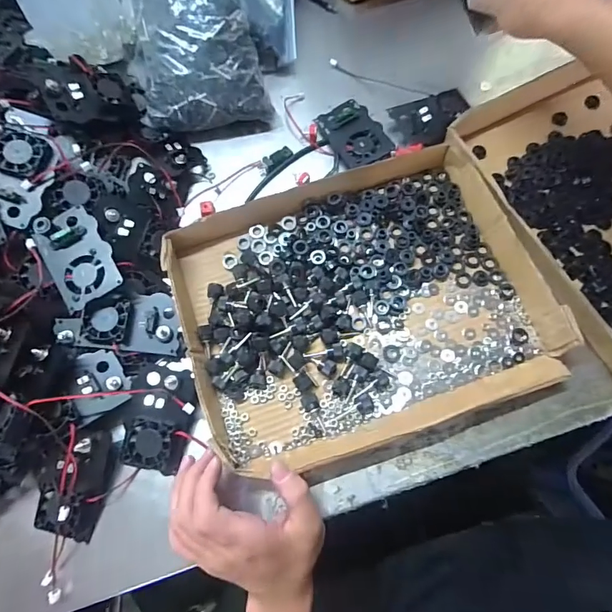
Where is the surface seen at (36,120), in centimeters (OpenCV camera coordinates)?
(-28.4, -19.5, 42.0)

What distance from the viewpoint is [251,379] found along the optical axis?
0.365 m

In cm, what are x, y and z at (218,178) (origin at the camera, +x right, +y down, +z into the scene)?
(-9.9, -14.5, 45.3)

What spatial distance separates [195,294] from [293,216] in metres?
0.126

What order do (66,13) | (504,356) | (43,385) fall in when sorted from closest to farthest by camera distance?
(43,385) → (504,356) → (66,13)

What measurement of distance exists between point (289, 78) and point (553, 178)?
33.0cm

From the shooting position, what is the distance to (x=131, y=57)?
48.8 cm

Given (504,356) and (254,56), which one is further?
(254,56)

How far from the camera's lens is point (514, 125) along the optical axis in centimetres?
44.7

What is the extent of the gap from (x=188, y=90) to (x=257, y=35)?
0.384 feet

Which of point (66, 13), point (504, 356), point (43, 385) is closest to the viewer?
point (43, 385)

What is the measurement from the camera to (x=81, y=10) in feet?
1.349

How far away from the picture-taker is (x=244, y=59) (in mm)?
427

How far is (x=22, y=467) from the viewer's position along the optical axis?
336 mm

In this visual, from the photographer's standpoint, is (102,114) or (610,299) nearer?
(610,299)

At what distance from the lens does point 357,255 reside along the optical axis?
40.2cm

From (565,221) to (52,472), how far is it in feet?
1.712

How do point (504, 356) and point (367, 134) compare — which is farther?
point (367, 134)

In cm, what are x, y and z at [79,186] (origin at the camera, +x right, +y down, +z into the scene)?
(-22.0, -11.6, 38.8)

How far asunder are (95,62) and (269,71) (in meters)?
0.202

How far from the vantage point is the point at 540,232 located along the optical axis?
39.9 centimetres

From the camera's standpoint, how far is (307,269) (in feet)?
1.285

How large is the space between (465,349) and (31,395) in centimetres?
37.4
